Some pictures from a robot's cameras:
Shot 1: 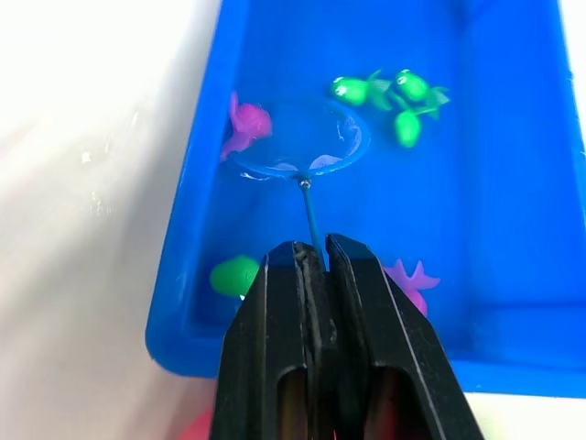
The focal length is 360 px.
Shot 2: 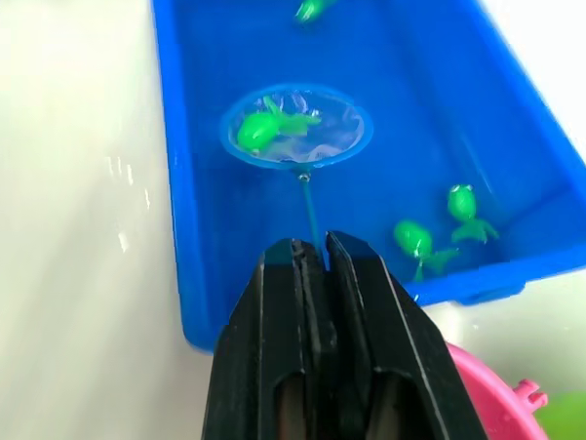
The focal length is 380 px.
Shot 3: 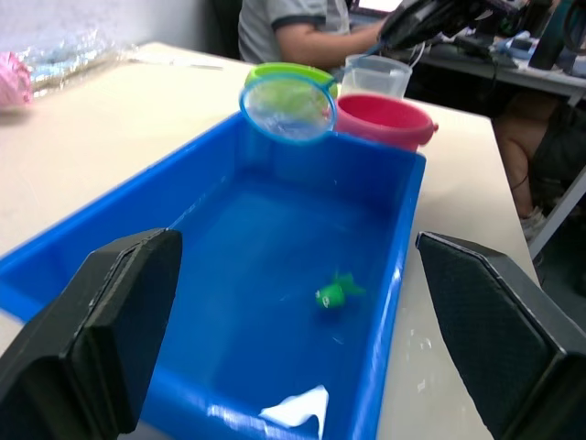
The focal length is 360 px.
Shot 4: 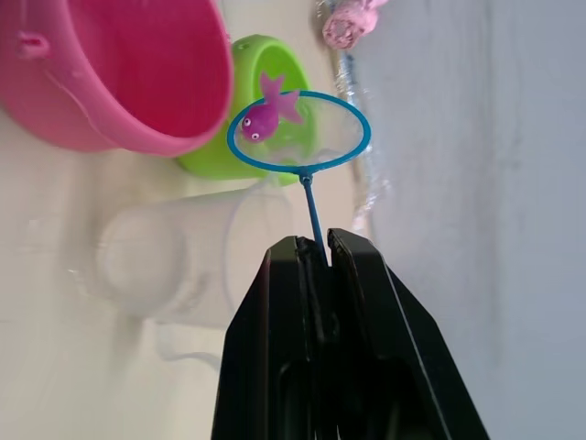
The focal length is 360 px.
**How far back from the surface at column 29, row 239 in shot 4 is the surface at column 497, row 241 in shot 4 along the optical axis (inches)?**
20

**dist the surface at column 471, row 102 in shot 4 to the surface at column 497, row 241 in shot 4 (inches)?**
11

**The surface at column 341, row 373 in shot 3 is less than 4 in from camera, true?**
no

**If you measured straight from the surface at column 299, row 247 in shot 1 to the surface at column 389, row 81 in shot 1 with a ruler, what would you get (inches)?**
7

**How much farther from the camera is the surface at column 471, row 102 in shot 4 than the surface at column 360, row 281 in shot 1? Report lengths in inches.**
23

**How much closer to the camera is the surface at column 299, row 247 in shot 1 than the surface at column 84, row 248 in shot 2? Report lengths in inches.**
6

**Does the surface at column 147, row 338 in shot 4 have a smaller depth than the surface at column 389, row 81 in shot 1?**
no

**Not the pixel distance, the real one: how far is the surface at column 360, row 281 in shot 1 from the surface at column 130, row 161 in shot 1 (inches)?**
6

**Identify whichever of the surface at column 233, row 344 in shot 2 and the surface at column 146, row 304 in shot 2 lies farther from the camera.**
surface at column 146, row 304 in shot 2

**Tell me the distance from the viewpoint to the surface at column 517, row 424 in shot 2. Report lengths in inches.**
5

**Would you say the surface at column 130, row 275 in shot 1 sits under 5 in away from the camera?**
no

